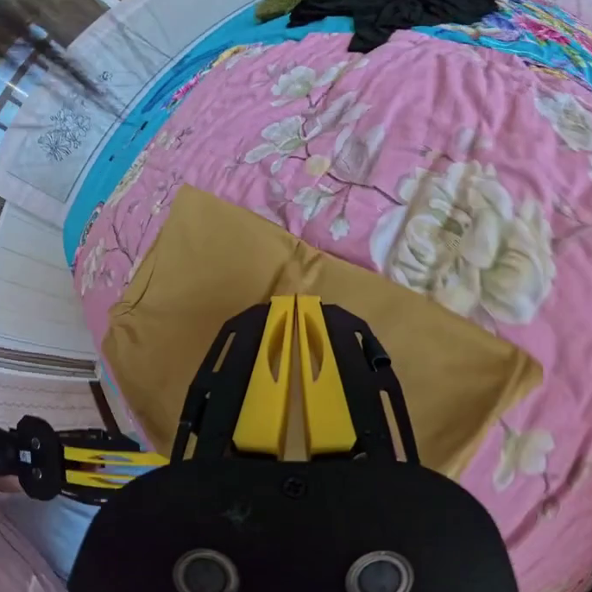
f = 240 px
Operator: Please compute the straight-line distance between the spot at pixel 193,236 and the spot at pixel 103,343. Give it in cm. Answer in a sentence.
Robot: Taking depth into account, the spot at pixel 193,236 and the spot at pixel 103,343 are 25.1 cm apart.
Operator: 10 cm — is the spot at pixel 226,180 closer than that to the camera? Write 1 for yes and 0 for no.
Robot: 0
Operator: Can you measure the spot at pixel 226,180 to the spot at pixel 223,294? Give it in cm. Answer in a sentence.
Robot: distance from the spot at pixel 226,180 to the spot at pixel 223,294 is roughly 15.6 cm
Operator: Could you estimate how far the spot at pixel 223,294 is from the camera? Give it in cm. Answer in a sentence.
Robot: The spot at pixel 223,294 appears at a camera distance of 23.5 cm.
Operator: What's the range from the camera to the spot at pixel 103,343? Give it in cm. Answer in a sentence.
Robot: The range from the camera to the spot at pixel 103,343 is 32.2 cm.
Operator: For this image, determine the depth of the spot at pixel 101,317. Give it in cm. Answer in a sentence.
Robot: The spot at pixel 101,317 sits 35.5 cm from the camera.
